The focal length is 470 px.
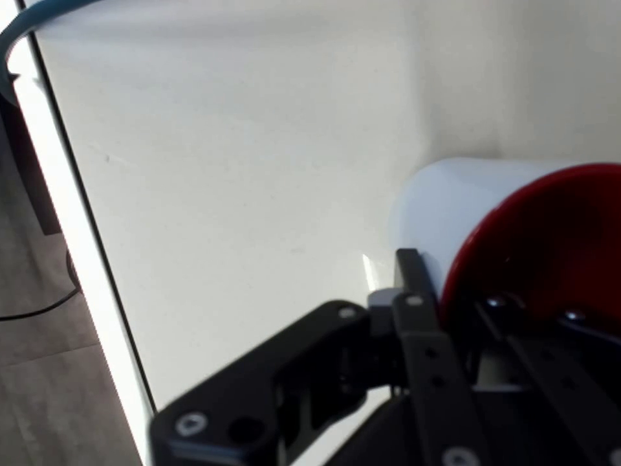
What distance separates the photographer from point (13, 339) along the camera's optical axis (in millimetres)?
1159

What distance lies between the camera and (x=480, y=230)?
0.132 meters

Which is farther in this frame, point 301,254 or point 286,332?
point 301,254

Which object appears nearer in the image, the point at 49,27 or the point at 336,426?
the point at 49,27

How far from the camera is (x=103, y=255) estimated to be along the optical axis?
0.838 feet

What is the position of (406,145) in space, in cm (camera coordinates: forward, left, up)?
(25.2, -5.2, 4.7)

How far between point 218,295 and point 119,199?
7.1cm

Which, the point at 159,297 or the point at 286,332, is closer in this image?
the point at 286,332

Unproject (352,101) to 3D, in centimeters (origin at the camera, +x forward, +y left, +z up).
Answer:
(24.7, -2.2, 6.8)

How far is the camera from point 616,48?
249 mm

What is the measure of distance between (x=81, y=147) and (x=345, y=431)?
8.49 inches

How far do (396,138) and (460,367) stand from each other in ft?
0.586

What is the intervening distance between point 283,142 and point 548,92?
14.7 centimetres

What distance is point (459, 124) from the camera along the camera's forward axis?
252 millimetres

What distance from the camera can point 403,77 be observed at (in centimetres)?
24.6

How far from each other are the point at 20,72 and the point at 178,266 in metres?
0.122

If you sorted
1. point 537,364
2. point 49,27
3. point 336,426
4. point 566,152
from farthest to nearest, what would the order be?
1. point 336,426
2. point 566,152
3. point 49,27
4. point 537,364

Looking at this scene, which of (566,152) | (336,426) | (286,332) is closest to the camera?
(286,332)

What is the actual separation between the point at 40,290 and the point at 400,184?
3.670 ft

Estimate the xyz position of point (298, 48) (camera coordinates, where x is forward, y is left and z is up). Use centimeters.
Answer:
(24.2, 0.6, 9.4)

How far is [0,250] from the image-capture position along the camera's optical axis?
1.112 m

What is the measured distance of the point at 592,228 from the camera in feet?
0.580

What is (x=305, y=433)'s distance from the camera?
111 mm
